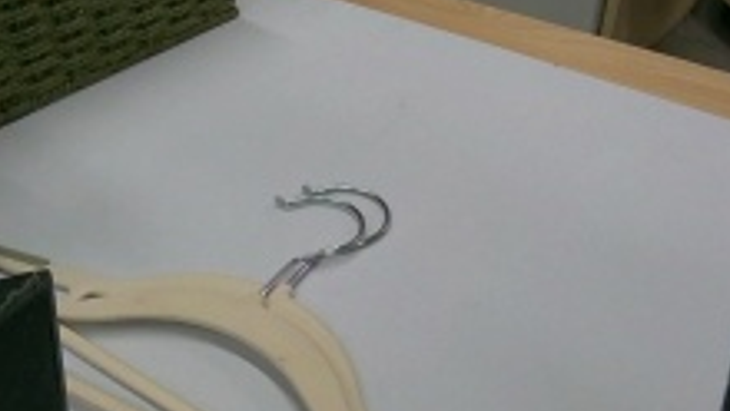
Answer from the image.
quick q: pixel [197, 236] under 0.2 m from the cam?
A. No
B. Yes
A

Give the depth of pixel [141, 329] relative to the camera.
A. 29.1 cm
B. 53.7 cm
A

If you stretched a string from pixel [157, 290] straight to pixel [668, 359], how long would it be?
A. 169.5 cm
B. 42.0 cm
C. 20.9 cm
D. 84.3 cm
C

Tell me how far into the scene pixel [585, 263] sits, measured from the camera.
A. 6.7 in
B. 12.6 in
B

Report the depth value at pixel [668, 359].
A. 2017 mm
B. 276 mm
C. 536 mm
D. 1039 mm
B

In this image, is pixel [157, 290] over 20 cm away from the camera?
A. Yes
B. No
A

